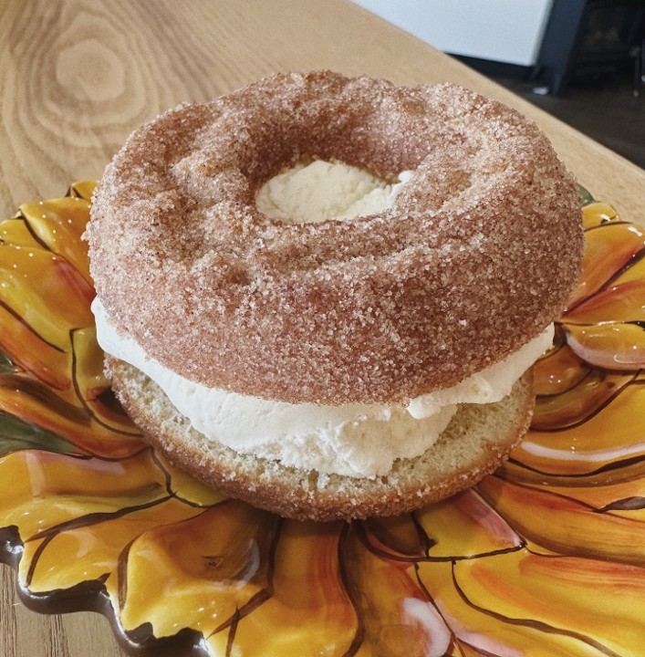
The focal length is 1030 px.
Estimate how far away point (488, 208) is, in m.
0.192
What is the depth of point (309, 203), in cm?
21.8
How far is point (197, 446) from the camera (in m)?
0.211
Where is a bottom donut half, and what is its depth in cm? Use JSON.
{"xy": [332, 492], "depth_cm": 20.3}
